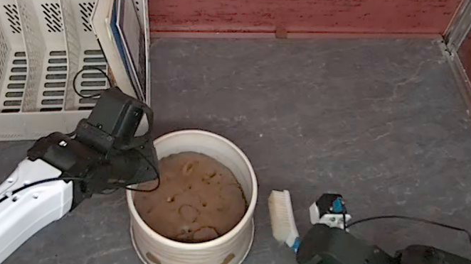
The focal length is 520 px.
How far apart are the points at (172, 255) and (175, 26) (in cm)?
62.3
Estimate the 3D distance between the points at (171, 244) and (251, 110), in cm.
43.8
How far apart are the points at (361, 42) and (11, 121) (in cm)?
81.3
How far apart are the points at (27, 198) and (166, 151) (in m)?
0.375
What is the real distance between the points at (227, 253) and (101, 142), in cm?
29.4
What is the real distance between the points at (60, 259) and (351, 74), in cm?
73.2
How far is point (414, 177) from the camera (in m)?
1.001
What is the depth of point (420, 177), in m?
1.006
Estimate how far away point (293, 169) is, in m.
1.011
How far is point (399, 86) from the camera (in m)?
1.145
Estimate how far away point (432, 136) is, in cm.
106.5
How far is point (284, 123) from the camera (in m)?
1.084
